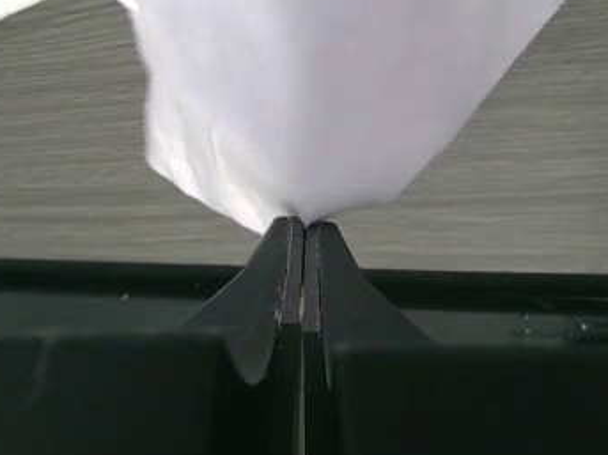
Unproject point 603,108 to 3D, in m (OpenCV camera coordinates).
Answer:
(0.108, -0.043, 0.244)

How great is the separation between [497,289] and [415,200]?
51 mm

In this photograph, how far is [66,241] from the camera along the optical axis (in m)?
0.37

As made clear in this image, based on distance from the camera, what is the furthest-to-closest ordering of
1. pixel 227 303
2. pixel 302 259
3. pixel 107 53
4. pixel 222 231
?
pixel 222 231, pixel 107 53, pixel 302 259, pixel 227 303

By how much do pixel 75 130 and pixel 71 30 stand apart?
0.159ft

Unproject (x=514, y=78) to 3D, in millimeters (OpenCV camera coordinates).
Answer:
(77, -55, 249)

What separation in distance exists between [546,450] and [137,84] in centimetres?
29.6

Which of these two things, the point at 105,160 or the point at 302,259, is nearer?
the point at 302,259

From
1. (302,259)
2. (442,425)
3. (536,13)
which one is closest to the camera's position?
(442,425)

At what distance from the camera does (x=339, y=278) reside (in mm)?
109

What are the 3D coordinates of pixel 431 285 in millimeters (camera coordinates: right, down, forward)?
(55, 25, 303)

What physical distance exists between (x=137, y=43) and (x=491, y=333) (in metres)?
0.20

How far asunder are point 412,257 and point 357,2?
120 millimetres

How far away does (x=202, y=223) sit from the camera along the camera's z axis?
1.082 feet

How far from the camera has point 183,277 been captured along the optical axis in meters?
0.35

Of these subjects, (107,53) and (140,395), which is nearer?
(140,395)

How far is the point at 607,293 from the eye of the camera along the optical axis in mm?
277

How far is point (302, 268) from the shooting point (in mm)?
117

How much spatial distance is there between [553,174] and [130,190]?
19.3 centimetres

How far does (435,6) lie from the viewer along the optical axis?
0.22m

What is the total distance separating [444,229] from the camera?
288mm

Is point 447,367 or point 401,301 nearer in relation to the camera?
point 447,367

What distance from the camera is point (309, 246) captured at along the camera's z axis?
129 mm
